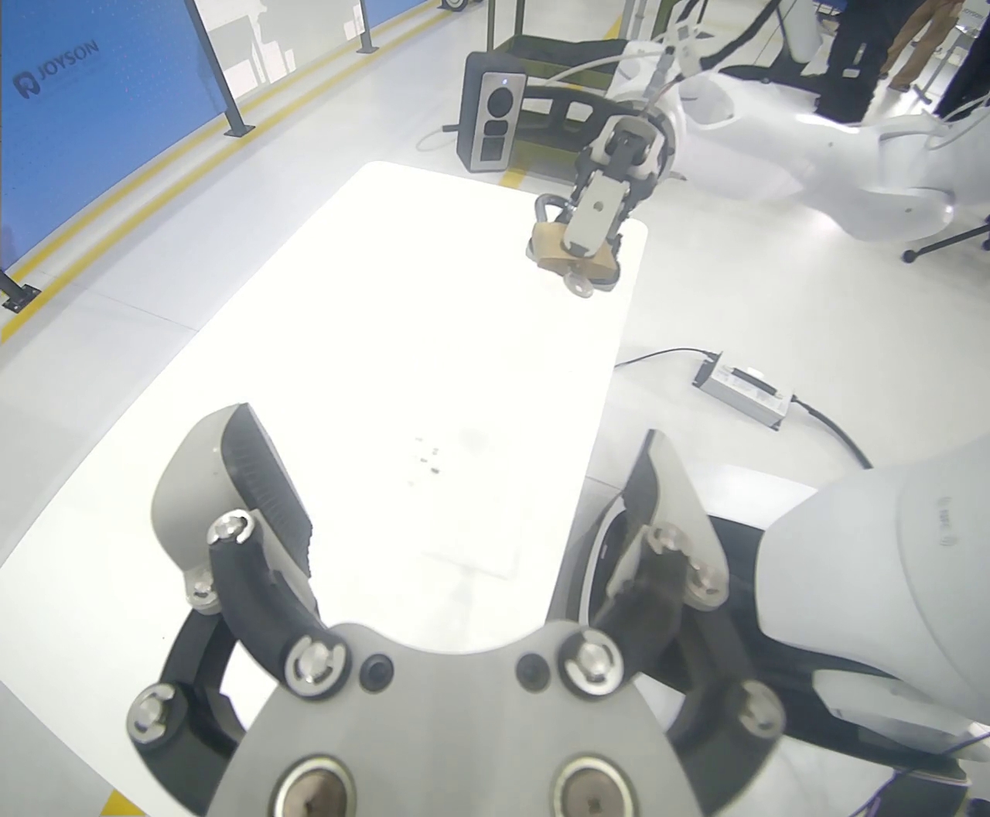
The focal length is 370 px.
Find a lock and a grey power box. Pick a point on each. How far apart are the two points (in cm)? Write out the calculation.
Lock: at (592, 273), depth ≈ 20.5 cm
Grey power box: at (737, 387), depth ≈ 112.6 cm
Gap across the image ≈ 77.2 cm
Depth gap = 112.6 - 20.5 = 92.1 cm
Distance = √(gap across the image² + depth gap²) = √(77.2² + 92.1²) = 120.2 cm
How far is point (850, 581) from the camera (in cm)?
29.2
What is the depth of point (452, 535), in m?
0.403
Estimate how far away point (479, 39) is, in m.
2.904
